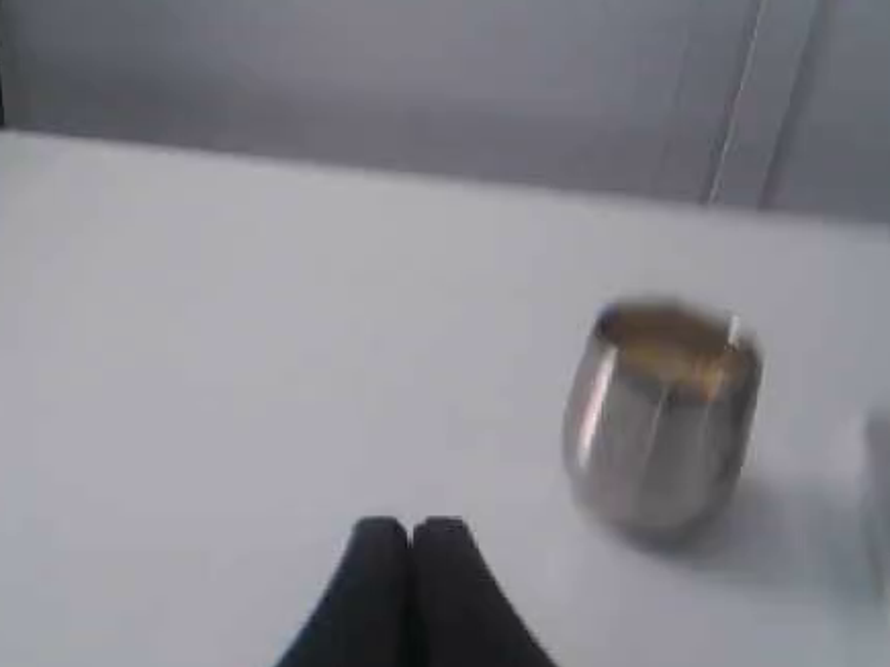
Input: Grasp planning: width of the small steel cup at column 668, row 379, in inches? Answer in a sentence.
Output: Measured across, the small steel cup at column 668, row 379 comes to 2.8 in.
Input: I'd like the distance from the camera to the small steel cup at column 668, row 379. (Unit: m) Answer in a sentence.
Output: The camera sees the small steel cup at column 668, row 379 at a depth of 0.394 m.
